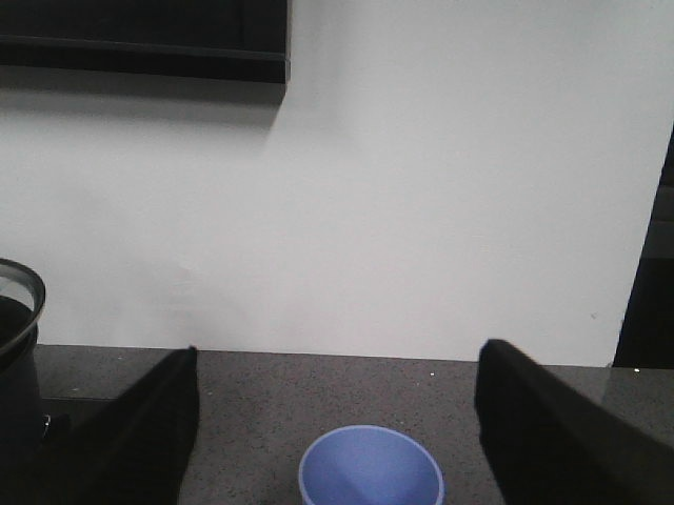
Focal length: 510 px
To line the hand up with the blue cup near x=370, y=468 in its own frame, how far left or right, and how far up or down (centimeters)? Shift 2.0 centimeters right and 18.4 centimeters down.
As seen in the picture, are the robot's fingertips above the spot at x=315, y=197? No.
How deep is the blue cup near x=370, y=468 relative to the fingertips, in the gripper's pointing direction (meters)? The blue cup near x=370, y=468: 0.162 meters.
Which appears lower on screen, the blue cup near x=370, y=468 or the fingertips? The blue cup near x=370, y=468 is lower in the photo.
